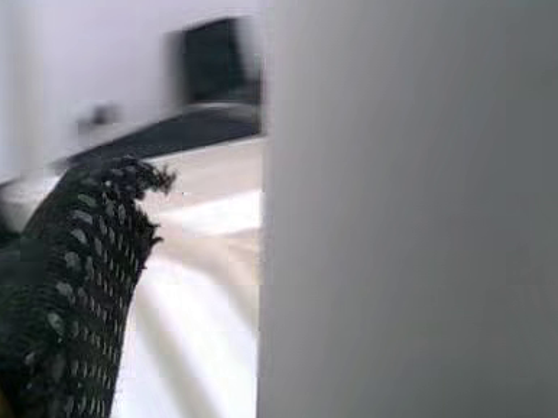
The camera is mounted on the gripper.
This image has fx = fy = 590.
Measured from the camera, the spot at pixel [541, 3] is 6 centimetres away.
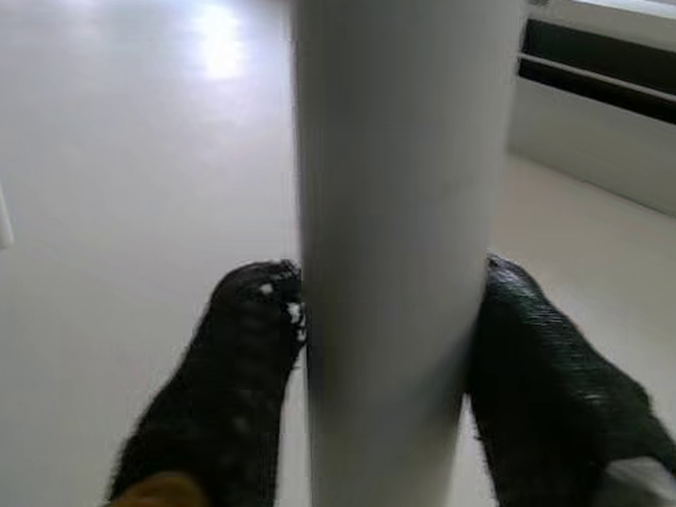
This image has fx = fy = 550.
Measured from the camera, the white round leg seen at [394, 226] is 7 centimetres away.
